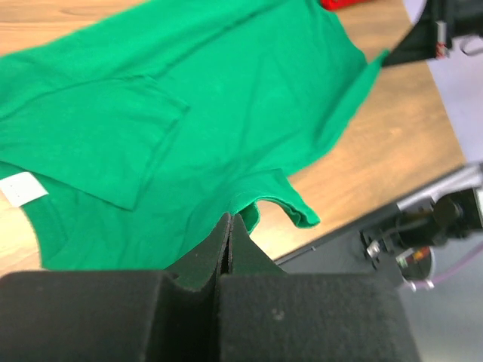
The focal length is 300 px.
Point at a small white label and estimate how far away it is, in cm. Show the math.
Location: (20, 188)
Edges: (16, 174), (28, 201)
Size in the image = √((28 − 16)² + (201 − 174)²) = 30 px
True size ≈ 3.1 cm
Distance = focal length × true size ÷ size in the image = 300 × 3.1 ÷ 30 = 31.0 cm
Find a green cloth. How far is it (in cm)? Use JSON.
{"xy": [170, 116], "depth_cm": 39.3}
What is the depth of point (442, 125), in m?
0.65
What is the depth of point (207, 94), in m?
0.42
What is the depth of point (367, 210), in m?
0.51
